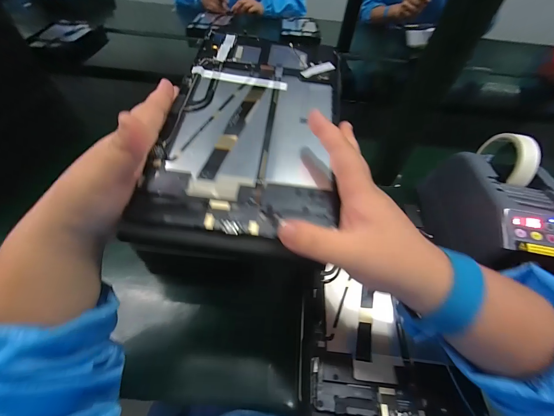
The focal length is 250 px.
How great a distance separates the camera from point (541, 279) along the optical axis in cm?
17.4

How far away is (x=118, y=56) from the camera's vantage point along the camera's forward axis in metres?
1.005

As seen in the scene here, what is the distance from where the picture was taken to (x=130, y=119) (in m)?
0.145

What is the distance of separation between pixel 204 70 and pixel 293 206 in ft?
0.581

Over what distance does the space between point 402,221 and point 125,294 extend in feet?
1.085

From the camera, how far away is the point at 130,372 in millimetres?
286

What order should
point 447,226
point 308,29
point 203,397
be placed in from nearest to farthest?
point 203,397, point 447,226, point 308,29

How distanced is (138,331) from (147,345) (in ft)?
0.063

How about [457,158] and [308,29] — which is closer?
[457,158]

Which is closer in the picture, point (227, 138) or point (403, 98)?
point (227, 138)

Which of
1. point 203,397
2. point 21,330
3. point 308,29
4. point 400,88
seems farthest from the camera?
point 400,88

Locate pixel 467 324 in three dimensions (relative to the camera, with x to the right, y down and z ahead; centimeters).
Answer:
(11.1, 6.8, 14.9)

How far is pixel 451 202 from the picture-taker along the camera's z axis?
37.7 centimetres

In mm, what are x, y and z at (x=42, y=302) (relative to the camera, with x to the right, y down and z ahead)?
(-155, 62, 168)

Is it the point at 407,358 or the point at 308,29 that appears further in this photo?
the point at 308,29

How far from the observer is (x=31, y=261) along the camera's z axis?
16.8 centimetres

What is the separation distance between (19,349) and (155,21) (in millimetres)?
1610

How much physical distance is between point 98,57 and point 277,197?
114.3 cm

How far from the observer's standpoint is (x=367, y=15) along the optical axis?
1200 millimetres

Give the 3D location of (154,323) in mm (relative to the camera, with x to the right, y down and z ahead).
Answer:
(-151, 142, 314)

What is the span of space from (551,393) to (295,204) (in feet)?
0.573

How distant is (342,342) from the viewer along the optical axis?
239 millimetres

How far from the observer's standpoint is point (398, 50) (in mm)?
1201
